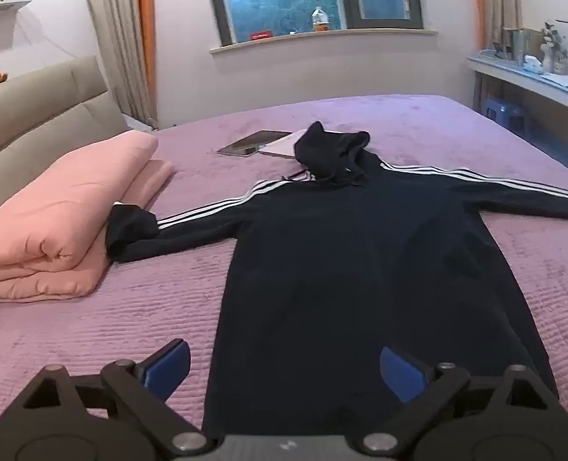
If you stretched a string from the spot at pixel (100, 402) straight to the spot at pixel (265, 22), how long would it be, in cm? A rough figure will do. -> 255 cm
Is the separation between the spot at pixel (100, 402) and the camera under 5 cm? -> no
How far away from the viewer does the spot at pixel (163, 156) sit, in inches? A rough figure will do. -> 50 in
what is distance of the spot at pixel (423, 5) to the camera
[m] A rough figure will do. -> 1.88 m
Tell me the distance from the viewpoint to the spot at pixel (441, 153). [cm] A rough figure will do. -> 90 cm
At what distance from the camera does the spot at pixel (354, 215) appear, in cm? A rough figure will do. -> 68 cm
